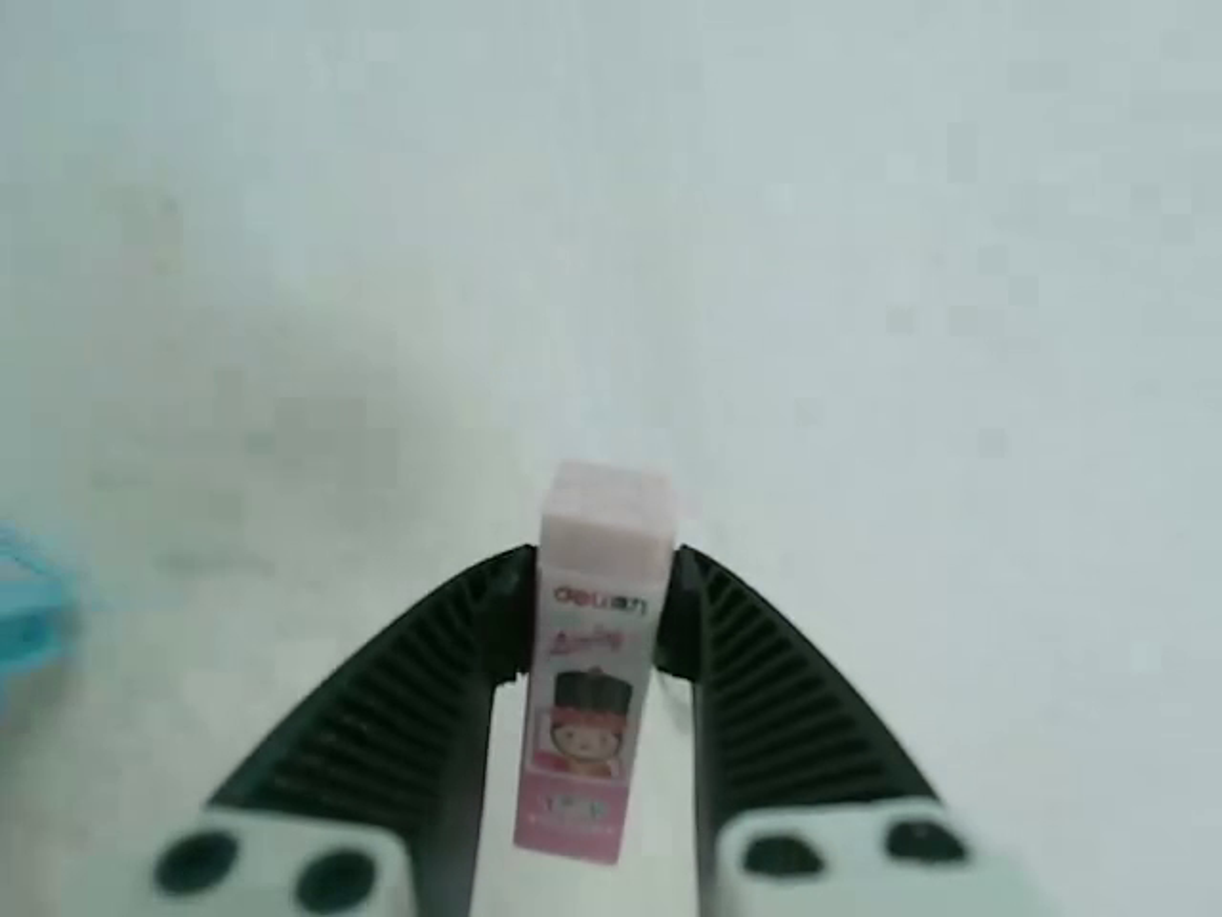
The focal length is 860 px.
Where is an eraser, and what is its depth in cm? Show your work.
Position in the image: (594, 669)
Endpoints: (533, 656), (650, 670)
Apparent span = sqrt((650 - 533)**2 + (670 - 656)**2) = 118 px
Real span ~ 1.8 cm
Distance from the camera = focal length * real span / apparent span = 860 * 1.8 / 118 = 13.1 cm
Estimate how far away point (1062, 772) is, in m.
0.228
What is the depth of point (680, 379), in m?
0.219
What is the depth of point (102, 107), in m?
0.212
